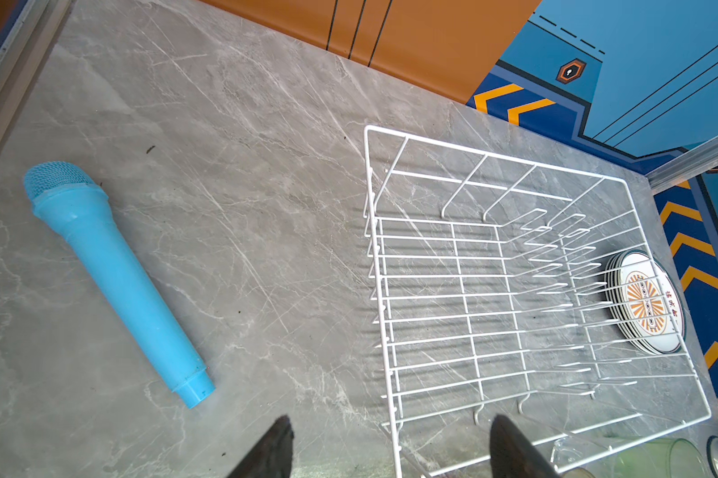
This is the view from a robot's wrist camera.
Relative to the jaws, the side-to-side position of the light-blue cylinder is 266 millimetres left.
Along the camera's viewing axis, the light-blue cylinder is 252 millimetres out.
The up/down move of the end effector in its own frame that lines it up with the light-blue cylinder is 15 millimetres up.
